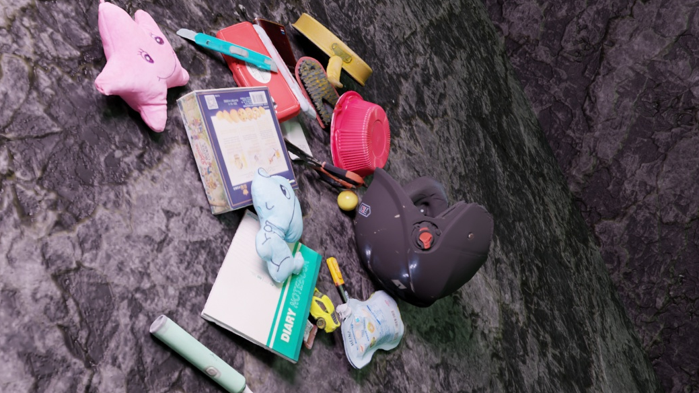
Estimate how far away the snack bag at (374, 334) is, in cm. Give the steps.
Edge pixels: (349, 298), (367, 364)
True size parallel to the image plane ≈ 11.7 cm
Size in the image = sqrt((367 - 349)^2 + (364 - 298)^2) = 68 px
Focal length ≈ 620 px
Distance from the camera = focal length * true size / size in the image = 620 * 11.7 / 68 = 106.7 cm
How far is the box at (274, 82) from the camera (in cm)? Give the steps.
Edge pixels: (229, 25), (288, 119)
True size parallel to the image plane ≈ 20.1 cm
Size in the image = sqrt((288 - 229)^2 + (119 - 25)^2) = 111 px
Distance from the camera = focal length * true size / size in the image = 620 * 20.1 / 111 = 112.3 cm
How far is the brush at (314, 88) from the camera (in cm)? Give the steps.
Edge pixels: (299, 59), (330, 123)
True size parallel to the image plane ≈ 14.6 cm
Size in the image = sqrt((330 - 299)^2 + (123 - 59)^2) = 71 px
Distance from the camera = focal length * true size / size in the image = 620 * 14.6 / 71 = 127.5 cm
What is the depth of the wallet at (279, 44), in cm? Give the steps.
Edge pixels: (254, 18), (294, 70)
True size parallel to the image plane ≈ 13.1 cm
Size in the image = sqrt((294 - 254)^2 + (70 - 18)^2) = 66 px
Distance from the camera = focal length * true size / size in the image = 620 * 13.1 / 66 = 123.1 cm
